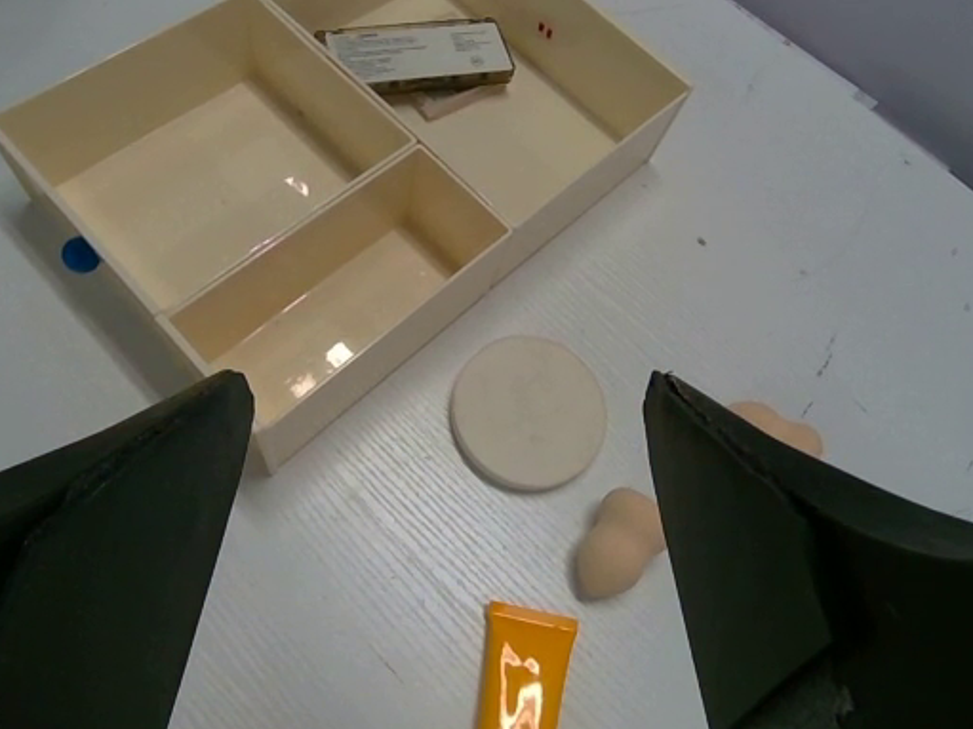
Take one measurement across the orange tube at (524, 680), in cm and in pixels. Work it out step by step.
Real size ~ 3.9 cm
Edges: (483, 677), (563, 684)
Size in pixels = sqrt((563 - 483)**2 + (684 - 677)**2) = 80 px
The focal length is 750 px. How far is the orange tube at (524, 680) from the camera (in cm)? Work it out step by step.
Depth = focal length * real size / size in pixels = 750 * 3.9 / 80 = 36.6 cm
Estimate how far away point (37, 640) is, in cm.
7.8
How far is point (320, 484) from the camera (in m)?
0.389
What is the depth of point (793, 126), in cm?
56.9
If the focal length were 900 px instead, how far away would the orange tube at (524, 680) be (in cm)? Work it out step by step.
Depth = focal length * real size / size in pixels = 900 * 3.9 / 80 = 43.9 cm
